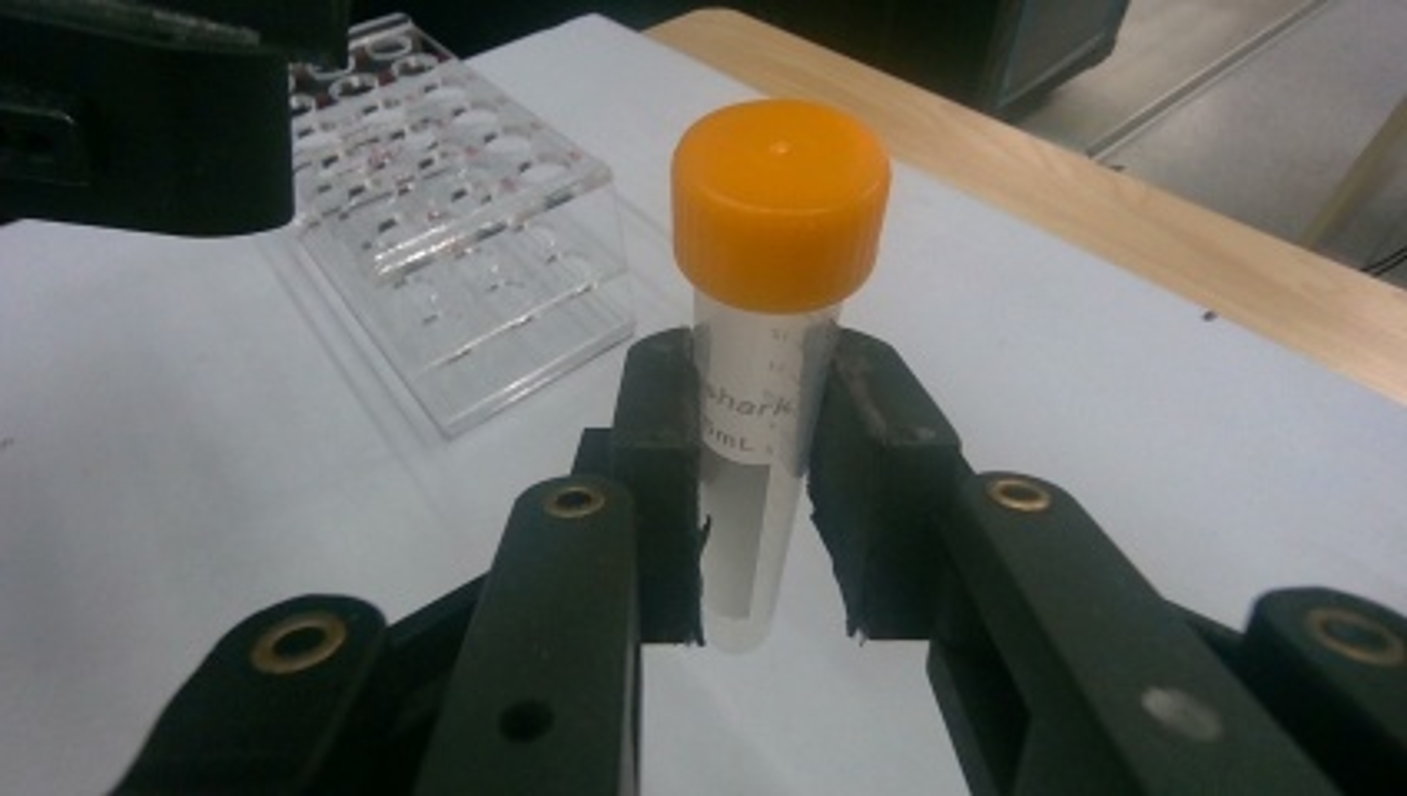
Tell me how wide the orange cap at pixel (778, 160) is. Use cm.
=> 1.8 centimetres
